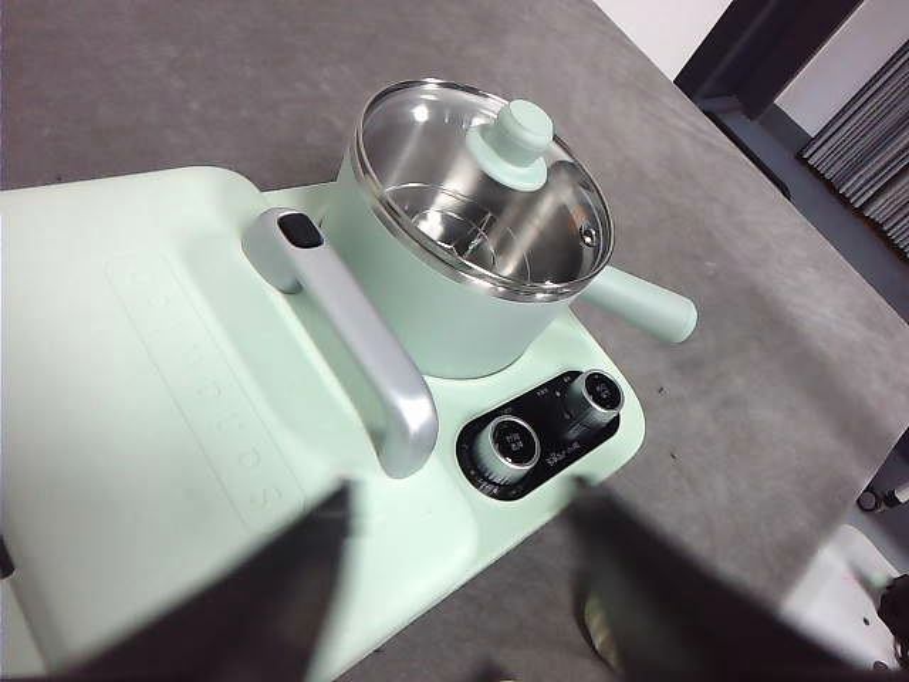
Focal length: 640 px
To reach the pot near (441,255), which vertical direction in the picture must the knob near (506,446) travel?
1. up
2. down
1.
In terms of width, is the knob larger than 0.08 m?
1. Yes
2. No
2.
